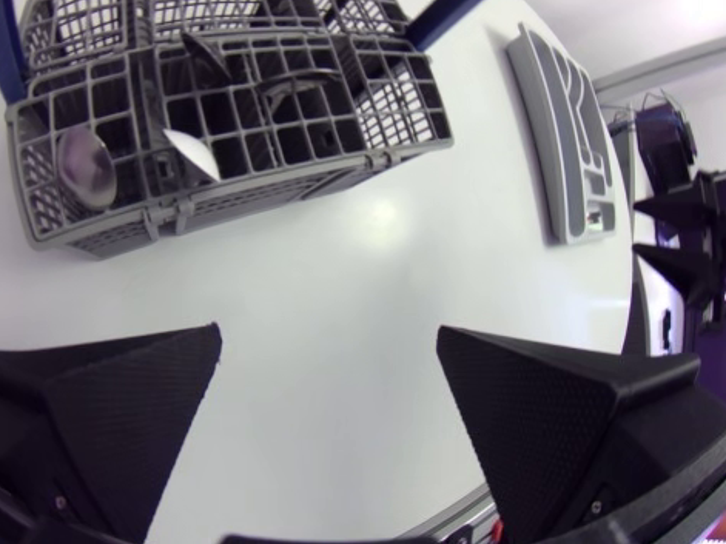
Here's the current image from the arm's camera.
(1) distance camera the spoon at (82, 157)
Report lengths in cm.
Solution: The camera is 7.8 cm from the spoon at (82, 157).
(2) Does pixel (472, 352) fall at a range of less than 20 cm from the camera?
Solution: Yes.
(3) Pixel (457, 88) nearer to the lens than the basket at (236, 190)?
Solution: No.
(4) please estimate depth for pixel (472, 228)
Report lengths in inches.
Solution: Estimated at 14.5 in.
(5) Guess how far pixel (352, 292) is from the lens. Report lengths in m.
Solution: Close to 0.286 m.
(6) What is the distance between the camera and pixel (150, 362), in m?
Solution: It's 0.063 m away.
